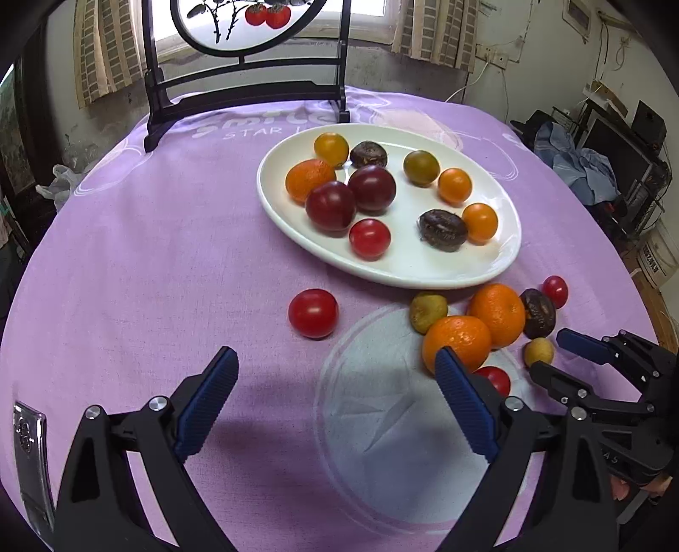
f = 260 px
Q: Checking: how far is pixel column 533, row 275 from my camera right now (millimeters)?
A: 212 millimeters
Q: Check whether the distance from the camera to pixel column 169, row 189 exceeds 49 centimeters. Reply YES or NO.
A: NO
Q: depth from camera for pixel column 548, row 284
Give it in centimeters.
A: 18.3 centimeters
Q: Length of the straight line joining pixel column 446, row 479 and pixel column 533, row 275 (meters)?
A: 0.210 meters
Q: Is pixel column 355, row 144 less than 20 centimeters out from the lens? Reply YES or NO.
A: NO
